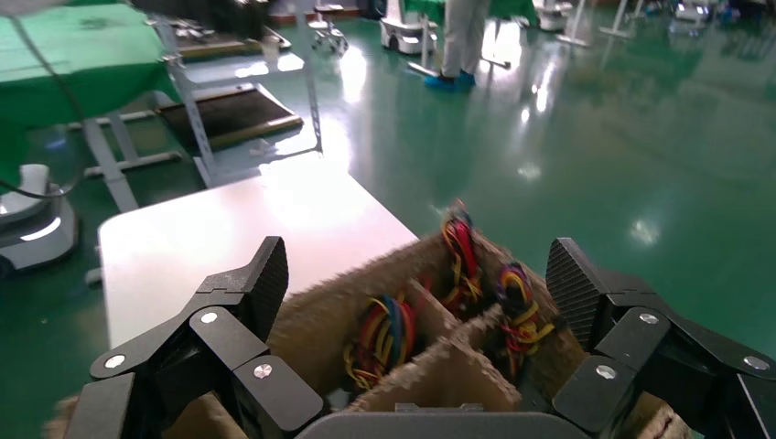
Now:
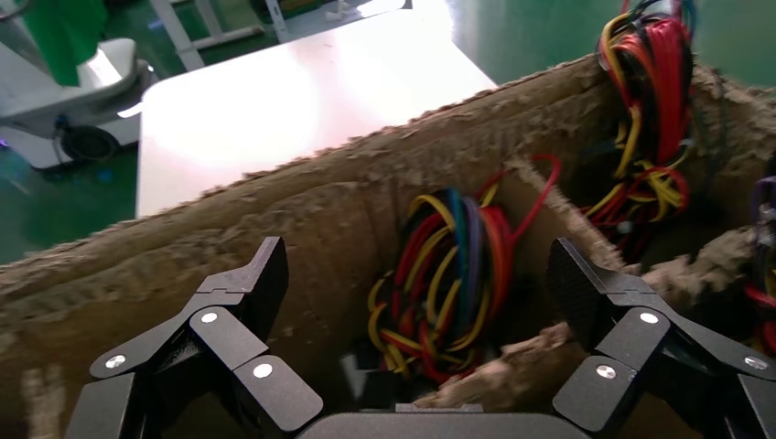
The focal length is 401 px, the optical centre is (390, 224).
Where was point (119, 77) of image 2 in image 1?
[29, 202]
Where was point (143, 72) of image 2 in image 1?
[54, 196]
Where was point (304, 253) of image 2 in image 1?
[315, 332]
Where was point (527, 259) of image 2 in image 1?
[421, 325]
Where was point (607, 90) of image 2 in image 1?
[447, 246]
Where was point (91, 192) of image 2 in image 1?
out of view
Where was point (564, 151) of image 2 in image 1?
[432, 274]
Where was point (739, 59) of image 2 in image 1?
[560, 185]
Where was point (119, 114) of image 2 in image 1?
[22, 238]
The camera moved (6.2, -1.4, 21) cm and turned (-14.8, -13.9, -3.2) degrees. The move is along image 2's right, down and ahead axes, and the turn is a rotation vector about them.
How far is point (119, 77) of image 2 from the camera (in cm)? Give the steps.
Same point in image 1: (29, 202)
Lens distortion: small
With the camera's turn undone = (29, 202) rotated by (14.8, 13.9, 3.2) degrees = (168, 91)
Shift in x = 168 − 119 = 49 px
Pixels from centre = 168 − 390 = -222 px
Depth = (focal length × move right − pixels from centre × move ahead) ÷ shift = (401 × 6.2 − (-222) × 21) ÷ 49 = (2486.2 − (-4662)) ÷ 49 = 7148.2 ÷ 49 = 145.9 cm
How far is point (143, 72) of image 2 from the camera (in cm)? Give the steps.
Same point in image 1: (54, 196)
Lens distortion: small
With the camera's turn undone = (54, 196) rotated by (14.8, 13.9, 3.2) degrees = (186, 85)
Shift in x = 186 − 143 = 43 px
Pixels from centre = 186 − 390 = -204 px
Depth = (focal length × move right − pixels from centre × move ahead) ÷ shift = (401 × 6.2 − (-204) × 21) ÷ 43 = (2486.2 − (-4284)) ÷ 43 = 6770.2 ÷ 43 = 157.4 cm
